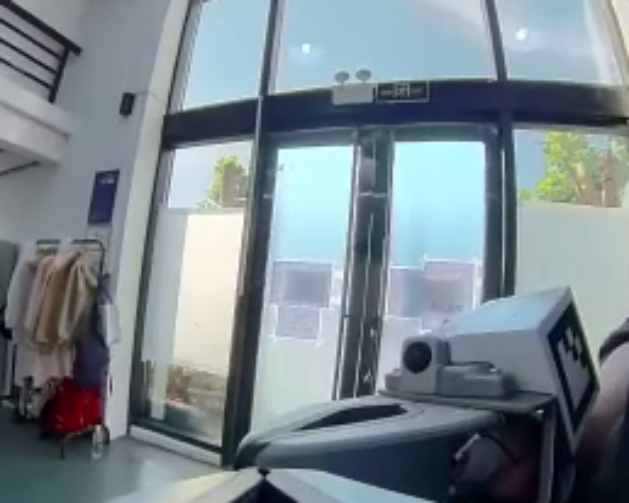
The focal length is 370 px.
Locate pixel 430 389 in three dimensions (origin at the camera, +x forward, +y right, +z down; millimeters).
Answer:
(182, 62, 71)

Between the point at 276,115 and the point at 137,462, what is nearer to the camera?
the point at 137,462

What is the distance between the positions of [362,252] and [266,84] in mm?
1465

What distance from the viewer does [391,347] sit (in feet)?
6.992

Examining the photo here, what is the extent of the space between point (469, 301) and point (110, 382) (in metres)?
2.477

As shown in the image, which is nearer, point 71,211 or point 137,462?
point 137,462

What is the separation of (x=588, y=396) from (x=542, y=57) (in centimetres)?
277.1

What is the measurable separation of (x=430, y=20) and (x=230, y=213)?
6.563 ft

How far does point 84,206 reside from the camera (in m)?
2.653

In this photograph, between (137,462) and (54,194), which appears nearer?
(137,462)

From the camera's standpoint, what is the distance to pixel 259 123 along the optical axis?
2.619 metres

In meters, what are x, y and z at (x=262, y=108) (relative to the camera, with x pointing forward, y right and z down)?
(2.639, -0.368, -1.057)

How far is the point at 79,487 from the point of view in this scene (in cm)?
154.7

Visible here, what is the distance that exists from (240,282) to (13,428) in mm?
2105

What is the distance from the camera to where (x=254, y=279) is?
2442mm

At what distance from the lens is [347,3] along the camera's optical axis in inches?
104.43

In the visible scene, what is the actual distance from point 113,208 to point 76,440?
1775 mm

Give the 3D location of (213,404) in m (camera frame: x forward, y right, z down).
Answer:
(2.400, -0.708, 1.083)

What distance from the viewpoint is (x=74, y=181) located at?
9.017ft

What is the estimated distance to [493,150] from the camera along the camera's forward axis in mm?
2194

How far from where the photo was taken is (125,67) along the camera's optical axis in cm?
281.4
